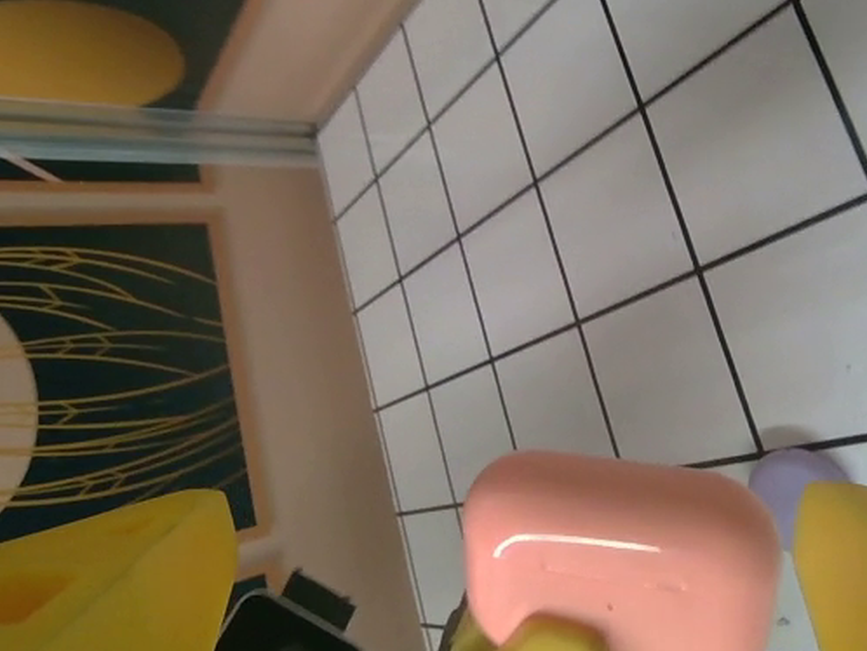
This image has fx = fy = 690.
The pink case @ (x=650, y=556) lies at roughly 121 millimetres from the camera.
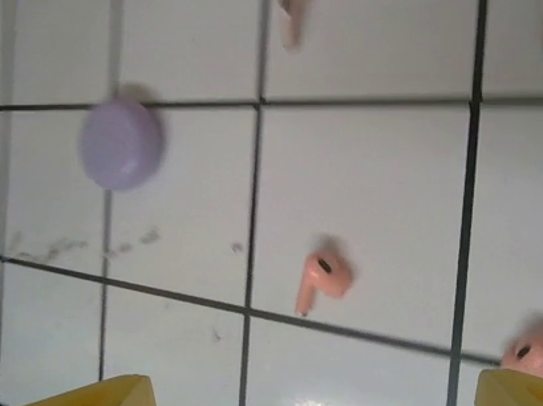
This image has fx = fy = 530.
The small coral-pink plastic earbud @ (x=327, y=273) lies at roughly 225 millimetres from the camera.
